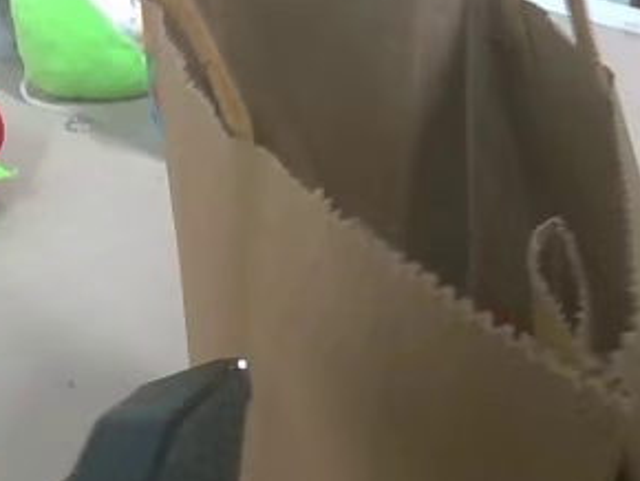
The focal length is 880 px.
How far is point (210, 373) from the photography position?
0.288 ft

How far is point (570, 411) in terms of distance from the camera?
2.99 inches

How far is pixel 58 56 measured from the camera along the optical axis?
50.5cm

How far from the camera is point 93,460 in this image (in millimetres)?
73

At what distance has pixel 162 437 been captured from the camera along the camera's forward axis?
0.07 m

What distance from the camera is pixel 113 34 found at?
50.5cm

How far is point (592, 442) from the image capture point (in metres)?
0.07
